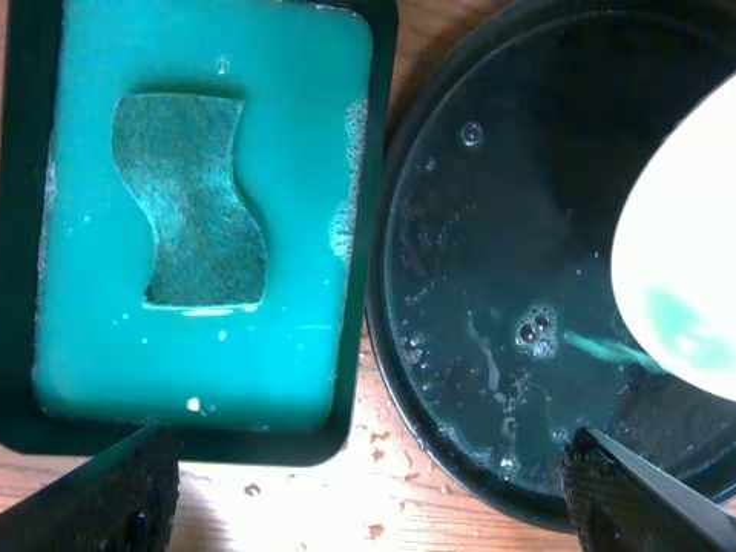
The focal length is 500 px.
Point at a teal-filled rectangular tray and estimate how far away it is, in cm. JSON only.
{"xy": [28, 431], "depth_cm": 26.6}
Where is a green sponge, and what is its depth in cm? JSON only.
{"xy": [172, 128], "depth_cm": 27.2}
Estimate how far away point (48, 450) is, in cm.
26.1
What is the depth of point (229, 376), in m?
0.298
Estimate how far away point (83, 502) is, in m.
0.068
